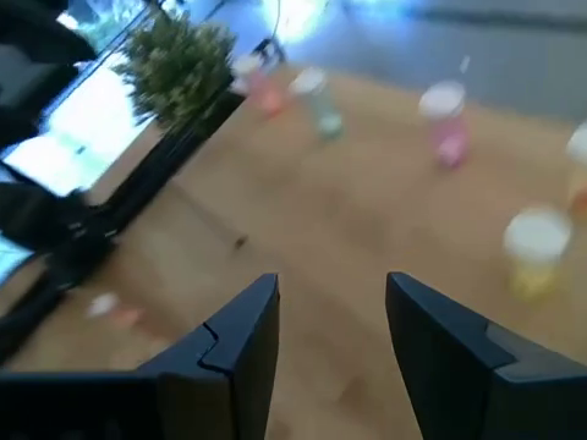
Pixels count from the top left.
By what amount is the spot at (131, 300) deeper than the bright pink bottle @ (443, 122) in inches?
Roughly 12.7 in.

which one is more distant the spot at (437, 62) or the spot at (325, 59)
The spot at (325, 59).

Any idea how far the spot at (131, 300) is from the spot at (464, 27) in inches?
Roughly 72.8 in.

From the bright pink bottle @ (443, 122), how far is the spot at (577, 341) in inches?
Roughly 5.9 in.

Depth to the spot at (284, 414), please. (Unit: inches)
Roughly 15.9 in.

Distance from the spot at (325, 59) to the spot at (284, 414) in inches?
Roughly 78.0 in.

